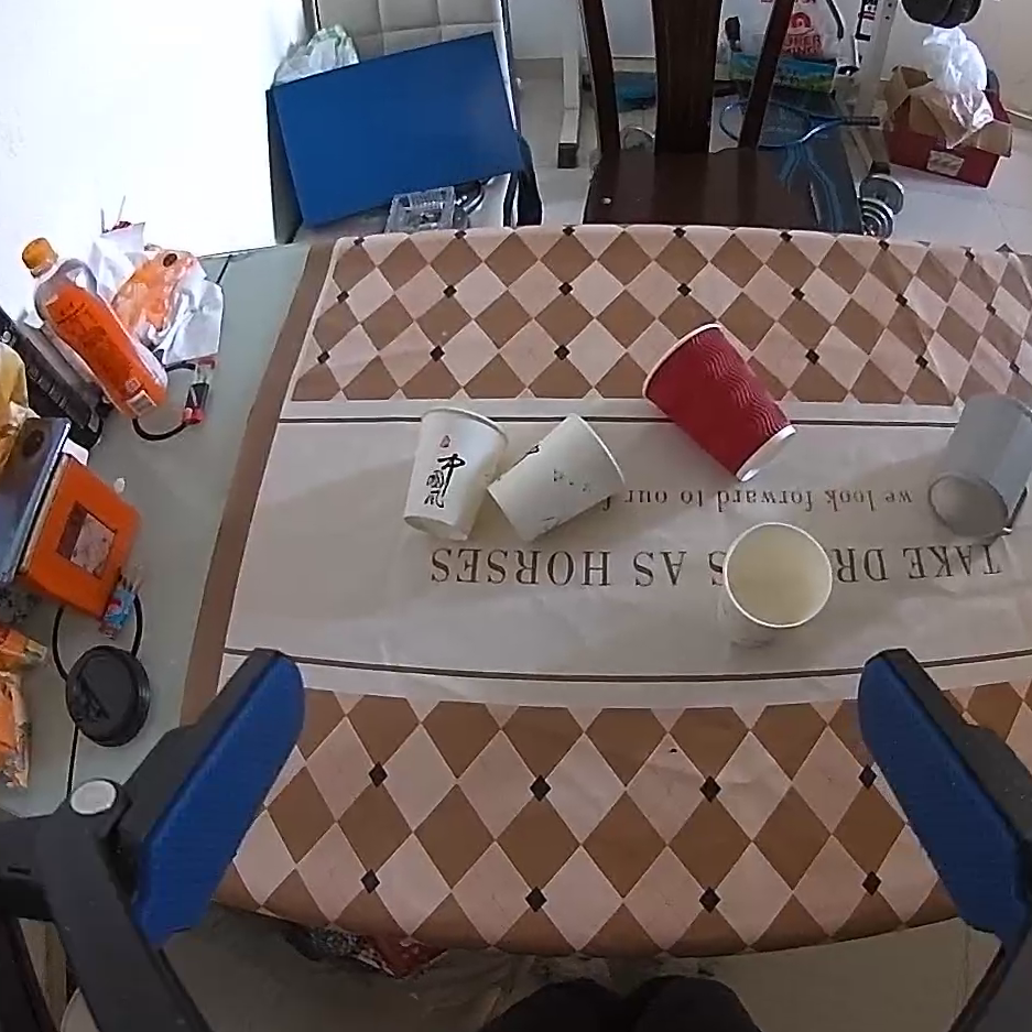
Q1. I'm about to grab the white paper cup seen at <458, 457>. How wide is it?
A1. roughly 0.06m

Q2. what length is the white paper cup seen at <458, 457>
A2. I'd put the white paper cup seen at <458, 457> at 0.10m.

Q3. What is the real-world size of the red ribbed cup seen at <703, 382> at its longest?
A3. Around 0.12m, longest side.

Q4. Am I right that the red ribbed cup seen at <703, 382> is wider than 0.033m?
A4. yes

